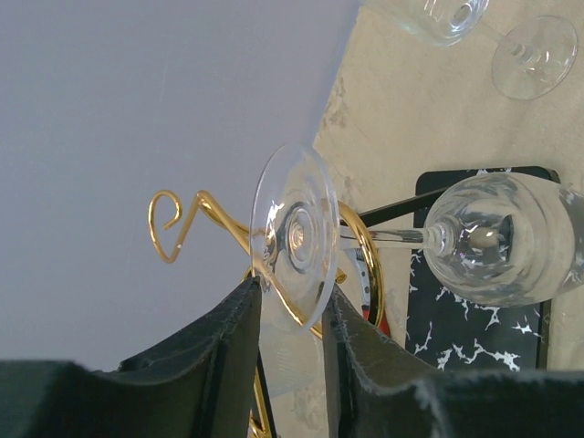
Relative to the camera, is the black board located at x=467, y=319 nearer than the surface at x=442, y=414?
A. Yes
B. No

B. No

